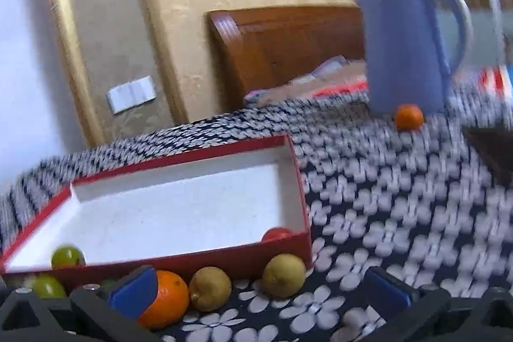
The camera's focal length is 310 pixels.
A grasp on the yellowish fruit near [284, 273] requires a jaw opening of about 1.0 inches.
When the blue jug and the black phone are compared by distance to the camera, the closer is the black phone.
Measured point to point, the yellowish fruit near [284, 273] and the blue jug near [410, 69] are 16.2 inches apart.
